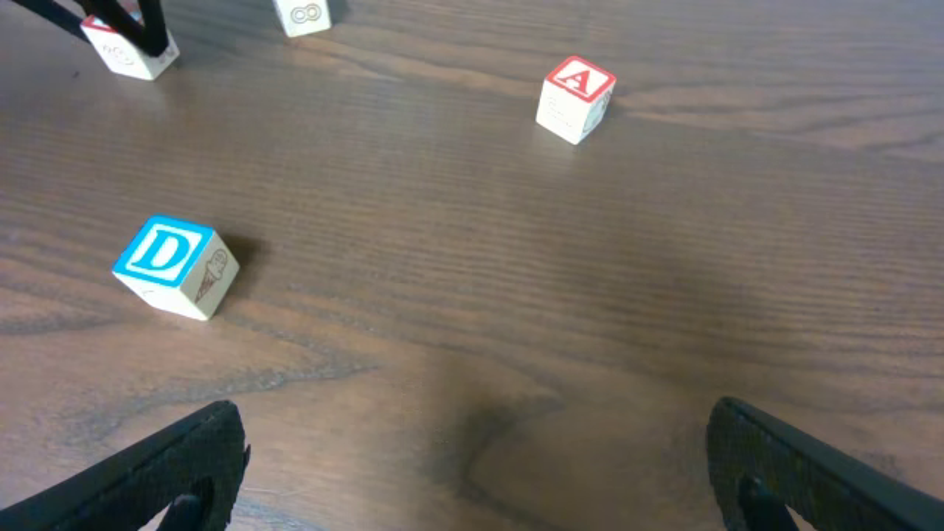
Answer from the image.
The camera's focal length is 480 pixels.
Q1. The cube at (174, 266) — how far ahead of the fingertips along the approach axis?
[A] 18 centimetres
[B] 10 centimetres
[C] 6 centimetres
A1. B

Q2. Give the lateral move that would center the gripper on the cube at (174, 266).
[A] left by 12 centimetres
[B] right by 12 centimetres
A2. A

